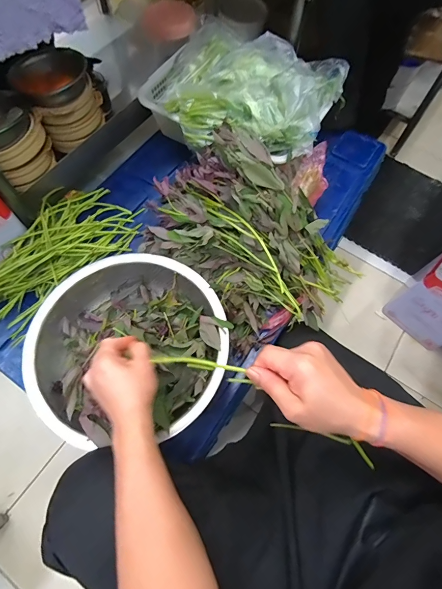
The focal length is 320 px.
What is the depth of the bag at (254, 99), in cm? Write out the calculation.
Edges: (170, 70), (326, 115)
Physical size ≈ 38.4 cm
Size in the image = sqrt((326 - 170)^2 + (115 - 70)^2) = 162 px
Depth = focal length * physical size / size in the image = 320 * 38.4 / 162 = 75.9 cm
